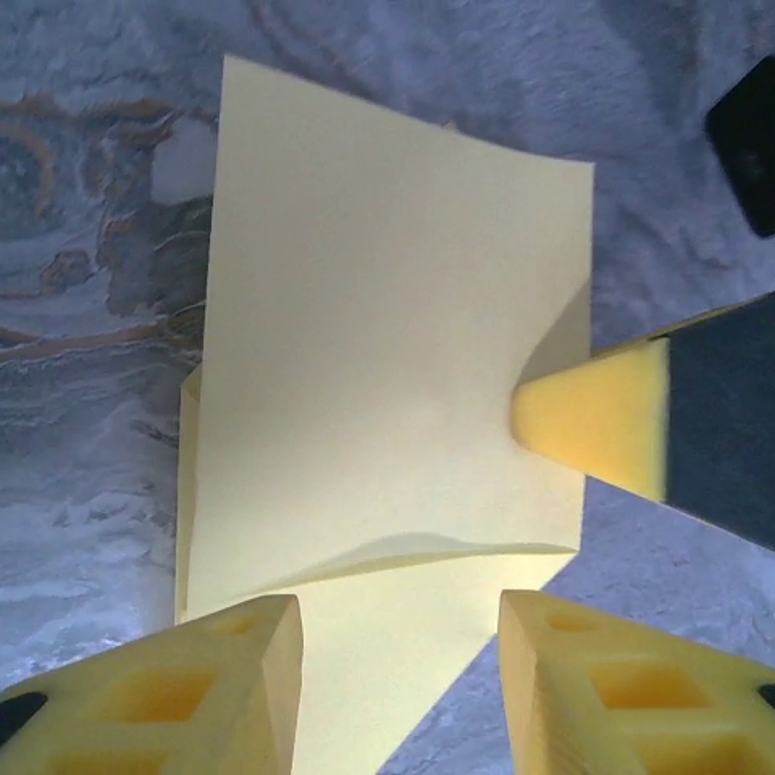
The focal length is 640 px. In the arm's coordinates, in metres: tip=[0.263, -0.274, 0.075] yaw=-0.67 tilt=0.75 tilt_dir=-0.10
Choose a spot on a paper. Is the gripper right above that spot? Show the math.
Paper: pixel (399, 259)
Where the gripper would land: (248, 541)
Gap right in the picture ≈ 0.038 m
Gap up in the picture ≈ 0.062 m
Picture right, in the arm's axes = (cos(yaw), sin(yaw)) = (cos(-0.67), sin(-0.67)) = (0.784, -0.621)
Picture up, in the arm's axes = (-sin(yaw), cos(yaw)) = (0.621, 0.784)
Move = gap right × picture right + gap up × picture up = 0.038 × (0.784, -0.621) + 0.062 × (0.621, 0.784) = (0.068, 0.025) m
New position = tip + move = (0.263, -0.274) + (0.068, 0.025) = (0.331, -0.249) m
Length of the move = √(0.068² + 0.025²) = 0.072 m
Lined up (within 0.02 m)? 0.072 ≥ 0.02, so no
